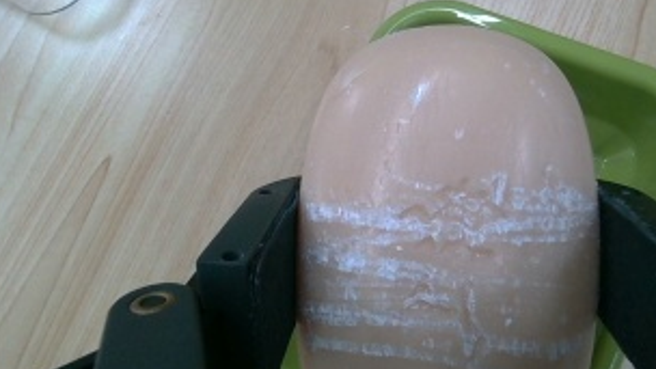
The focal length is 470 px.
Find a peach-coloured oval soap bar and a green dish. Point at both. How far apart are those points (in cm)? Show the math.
Peach-coloured oval soap bar: at (447, 298), depth ~ 7.2 cm
Green dish: at (644, 119), depth ~ 12.2 cm
Difference across the image ~ 6.8 cm
Depth difference = 12.2 - 7.2 = 5.0 cm
Straight-line distance = sqrt(difference across the image**2 + depth difference**2) = sqrt(6.8**2 + 5.0**2) = 8.4 cm
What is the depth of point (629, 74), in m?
0.115
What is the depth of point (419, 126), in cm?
7.6
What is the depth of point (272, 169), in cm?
16.8
